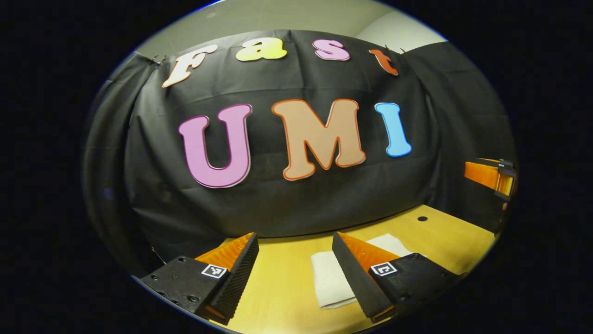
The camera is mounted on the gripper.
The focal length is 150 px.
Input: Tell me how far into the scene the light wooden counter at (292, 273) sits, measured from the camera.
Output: 0.327 m
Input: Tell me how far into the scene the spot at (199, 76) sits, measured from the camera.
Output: 0.261 m
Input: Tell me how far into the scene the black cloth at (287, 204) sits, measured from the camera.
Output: 0.379 m
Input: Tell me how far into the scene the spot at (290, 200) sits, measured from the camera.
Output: 0.375 m
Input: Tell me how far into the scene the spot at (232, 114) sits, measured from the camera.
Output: 0.298 m
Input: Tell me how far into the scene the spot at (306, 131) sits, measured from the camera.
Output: 0.322 m
